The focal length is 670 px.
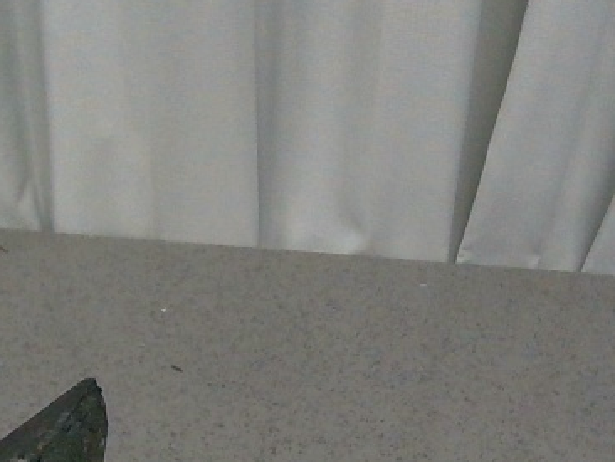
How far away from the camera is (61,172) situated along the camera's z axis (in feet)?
2.117

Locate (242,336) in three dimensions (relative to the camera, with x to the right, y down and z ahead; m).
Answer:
(-0.053, 0.087, 0.548)

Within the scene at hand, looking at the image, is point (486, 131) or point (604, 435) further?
point (486, 131)

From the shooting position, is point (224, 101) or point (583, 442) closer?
point (583, 442)

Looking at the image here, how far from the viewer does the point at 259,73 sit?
597mm

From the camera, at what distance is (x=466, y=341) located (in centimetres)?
55.6

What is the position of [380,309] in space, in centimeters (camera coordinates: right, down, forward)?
(6.4, 7.0, 58.8)

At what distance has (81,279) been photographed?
60.5 cm

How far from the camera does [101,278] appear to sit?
60.9 centimetres

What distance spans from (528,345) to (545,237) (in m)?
0.134

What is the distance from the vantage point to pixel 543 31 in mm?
545

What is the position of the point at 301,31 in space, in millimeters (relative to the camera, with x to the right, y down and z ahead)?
(-5, -166, 575)

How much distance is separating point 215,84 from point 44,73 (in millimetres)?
153

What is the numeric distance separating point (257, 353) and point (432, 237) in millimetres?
223

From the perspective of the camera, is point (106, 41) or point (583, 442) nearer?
point (583, 442)

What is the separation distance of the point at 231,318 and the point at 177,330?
0.152 feet

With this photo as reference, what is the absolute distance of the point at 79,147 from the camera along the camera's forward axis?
0.631 metres

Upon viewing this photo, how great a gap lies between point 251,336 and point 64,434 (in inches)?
18.45

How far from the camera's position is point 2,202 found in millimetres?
667

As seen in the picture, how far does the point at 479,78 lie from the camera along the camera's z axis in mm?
588

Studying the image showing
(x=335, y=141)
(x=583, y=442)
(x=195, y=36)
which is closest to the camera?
(x=583, y=442)

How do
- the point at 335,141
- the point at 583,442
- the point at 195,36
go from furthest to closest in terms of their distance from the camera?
the point at 335,141 → the point at 195,36 → the point at 583,442

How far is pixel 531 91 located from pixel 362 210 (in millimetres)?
185
